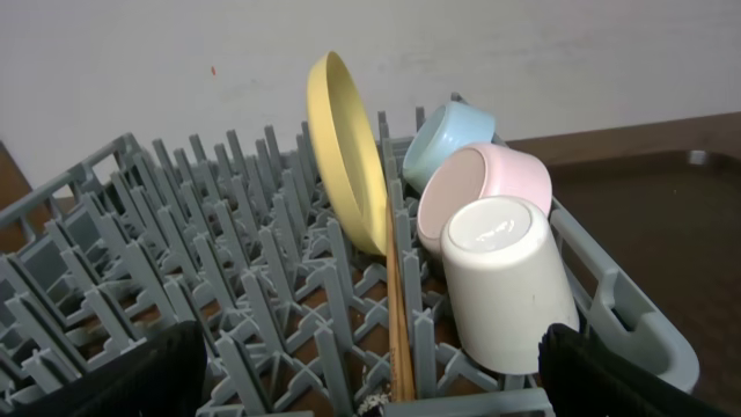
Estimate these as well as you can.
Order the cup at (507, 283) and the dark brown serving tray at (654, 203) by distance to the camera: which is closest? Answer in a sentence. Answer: Weighing the cup at (507, 283) against the dark brown serving tray at (654, 203) for camera distance, the nearer is the cup.
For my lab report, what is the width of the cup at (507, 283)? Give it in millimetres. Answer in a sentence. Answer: The width of the cup at (507, 283) is 62 mm.
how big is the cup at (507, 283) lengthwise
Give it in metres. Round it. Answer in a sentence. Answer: Along its longest axis, the cup at (507, 283) measures 0.10 m.
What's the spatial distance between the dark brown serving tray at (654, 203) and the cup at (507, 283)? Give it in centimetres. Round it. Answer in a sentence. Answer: As the crow flies, the dark brown serving tray at (654, 203) to the cup at (507, 283) is 34 cm.
